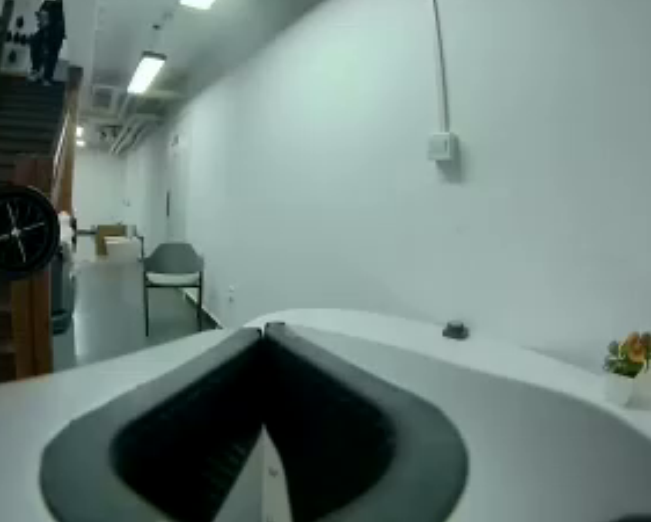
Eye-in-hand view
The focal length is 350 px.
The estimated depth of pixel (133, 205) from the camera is 524 centimetres.
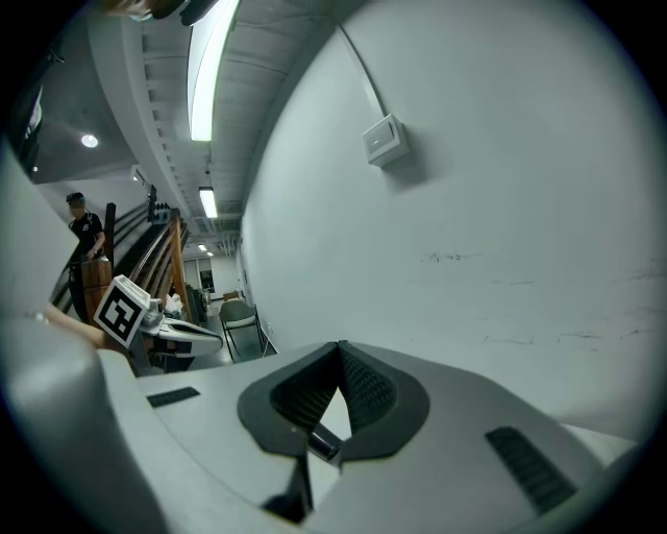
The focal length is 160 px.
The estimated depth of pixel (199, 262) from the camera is 423 centimetres.
